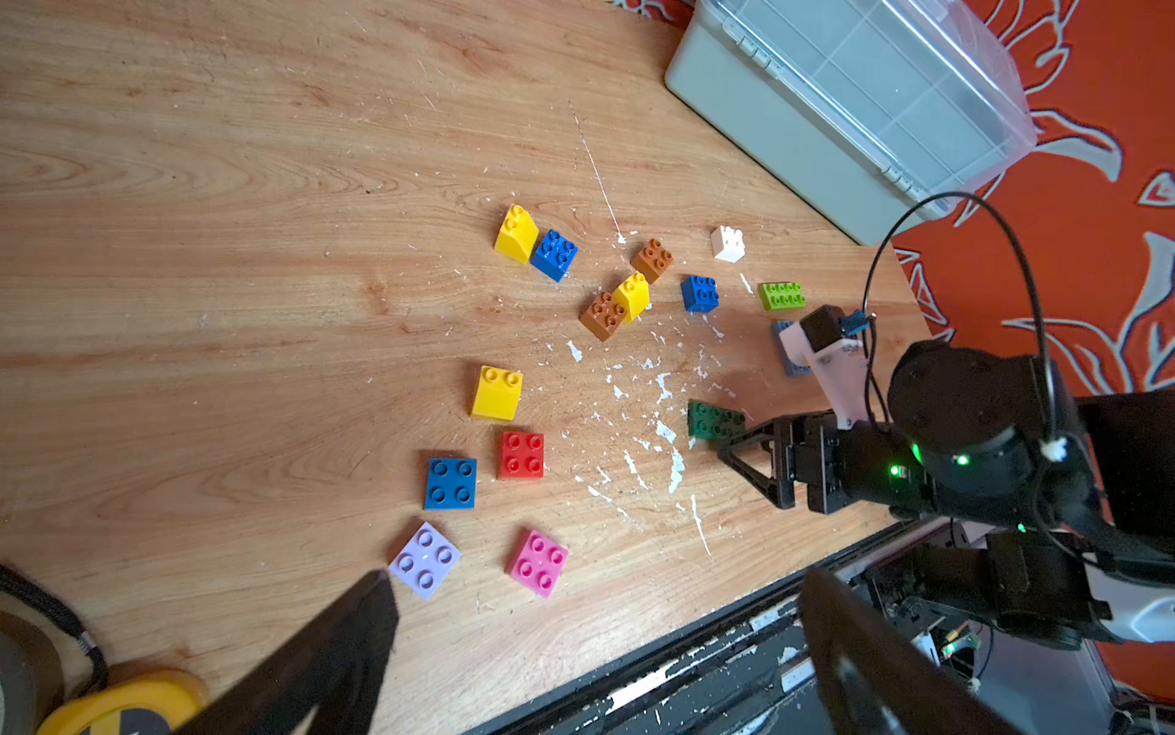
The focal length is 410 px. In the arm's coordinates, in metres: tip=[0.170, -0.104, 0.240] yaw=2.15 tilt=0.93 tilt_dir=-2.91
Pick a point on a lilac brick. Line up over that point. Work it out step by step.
Lilac brick: pixel (422, 565)
Spot straight below the gripper: (463, 555)
Gap right in the picture ≈ -0.024 m
Gap up in the picture ≈ -0.004 m
Picture right, in the arm's axes = (cos(yaw), sin(yaw)) = (cos(2.15), sin(2.15)) = (-0.547, 0.837)
Picture up, in the arm's axes = (-sin(yaw), cos(yaw)) = (-0.837, -0.547)
Move = gap right × picture right + gap up × picture up = -0.024 × (-0.547, 0.837) + (-0.004) × (-0.837, -0.547) = (0.016, -0.018) m
Goal = tip + move = (0.170, -0.104) + (0.016, -0.018) = (0.186, -0.122) m
Distance to move = √(0.016² + (-0.018)²) = 0.024 m
Lined up before the move (within 0.02 m)? 0.024 ≥ 0.02, so no
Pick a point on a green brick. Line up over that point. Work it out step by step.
Green brick: pixel (719, 424)
Spot straight below the gripper: (463, 555)
Gap right in the picture ≈ 0.237 m
Gap up in the picture ≈ 0.107 m
Picture right, in the arm's axes = (cos(yaw), sin(yaw)) = (cos(2.15), sin(2.15)) = (-0.547, 0.837)
Picture up, in the arm's axes = (-sin(yaw), cos(yaw)) = (-0.837, -0.547)
Move = gap right × picture right + gap up × picture up = 0.237 × (-0.547, 0.837) + 0.107 × (-0.837, -0.547) = (-0.219, 0.140) m
Goal = tip + move = (0.170, -0.104) + (-0.219, 0.140) = (-0.049, 0.036) m
Distance to move = √((-0.219)² + 0.140²) = 0.260 m
Lined up before the move (within 0.02 m)? 0.260 ≥ 0.02, so no
